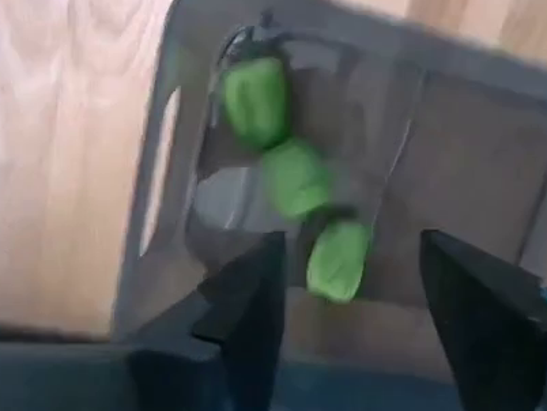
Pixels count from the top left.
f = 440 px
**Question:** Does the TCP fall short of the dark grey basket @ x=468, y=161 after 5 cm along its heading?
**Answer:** Yep.

